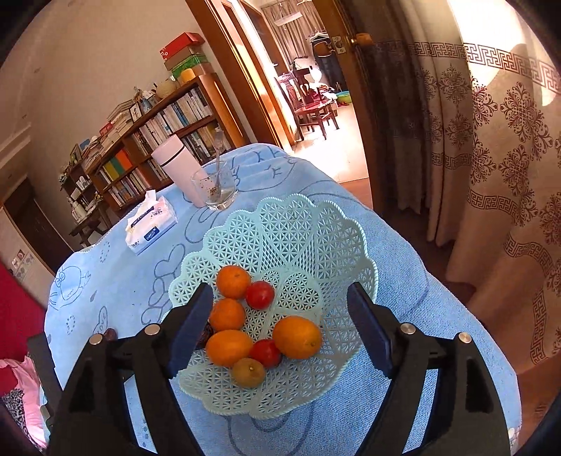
Operator: The surface at 315,57 and the surface at 256,266: which is further from the camera?
Robot: The surface at 315,57.
Operator: Tell me the distance between the camera and the surface at 250,364. Answer in centimetres.
Robot: About 14.6cm.
Operator: What's the distance to the surface at 308,149 from the camera position (centimetres)?
Robot: About 240.1cm.
Operator: Now find how far the surface at 386,287 is from the surface at 117,155. Answer in centimetres.
Robot: About 208.4cm.
Operator: Based on this photo, what's the distance between the surface at 250,364 and the surface at 308,149 (centimetres)?
Robot: About 251.7cm.
Operator: Which of the surface at 386,287 or the surface at 449,244 is the shorter distance from the camera?
Robot: The surface at 386,287.
Operator: Tell me the distance from the viewpoint to the surface at 117,155. Answer in centimetres.
Robot: About 142.9cm.
